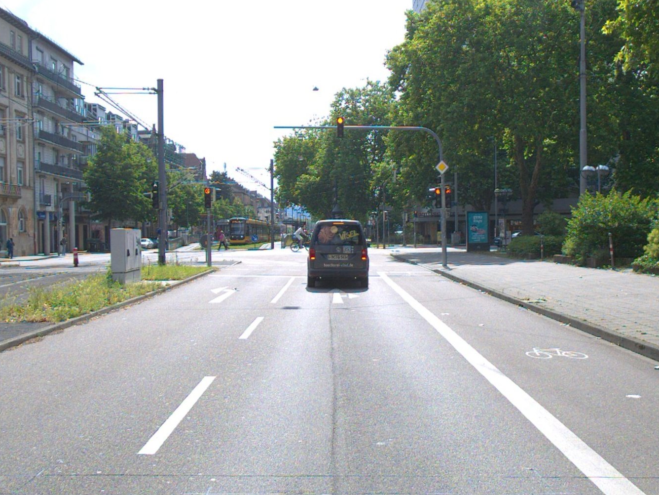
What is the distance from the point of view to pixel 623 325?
12.1 metres

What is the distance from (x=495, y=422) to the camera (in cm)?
664

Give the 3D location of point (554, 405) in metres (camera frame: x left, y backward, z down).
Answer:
(-2.04, -7.17, 1.37)

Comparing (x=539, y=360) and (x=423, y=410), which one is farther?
(x=539, y=360)

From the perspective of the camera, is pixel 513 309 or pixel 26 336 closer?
pixel 26 336

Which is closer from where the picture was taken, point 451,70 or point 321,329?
point 321,329

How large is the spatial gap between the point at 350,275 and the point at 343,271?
0.78ft

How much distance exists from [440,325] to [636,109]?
37.5 m

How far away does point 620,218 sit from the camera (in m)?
27.0

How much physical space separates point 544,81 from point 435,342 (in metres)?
37.0

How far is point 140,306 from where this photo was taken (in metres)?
16.9

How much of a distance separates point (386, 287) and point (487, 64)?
2400 cm

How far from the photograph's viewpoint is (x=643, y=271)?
22.3 meters

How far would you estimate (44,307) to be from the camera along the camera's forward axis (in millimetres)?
15280

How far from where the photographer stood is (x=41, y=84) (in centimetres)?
7295

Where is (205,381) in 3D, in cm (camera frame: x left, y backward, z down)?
(128, -832, 132)

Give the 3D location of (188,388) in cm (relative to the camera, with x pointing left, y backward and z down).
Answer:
(141, -803, 133)

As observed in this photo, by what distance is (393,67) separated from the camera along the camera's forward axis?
53.4 metres

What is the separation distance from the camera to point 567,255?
100 ft

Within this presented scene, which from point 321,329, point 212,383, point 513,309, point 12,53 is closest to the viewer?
point 212,383

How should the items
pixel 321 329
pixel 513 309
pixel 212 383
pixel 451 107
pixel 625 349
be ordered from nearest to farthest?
pixel 212 383 < pixel 625 349 < pixel 321 329 < pixel 513 309 < pixel 451 107

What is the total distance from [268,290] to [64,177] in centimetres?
6150

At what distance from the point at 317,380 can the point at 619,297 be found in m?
9.97
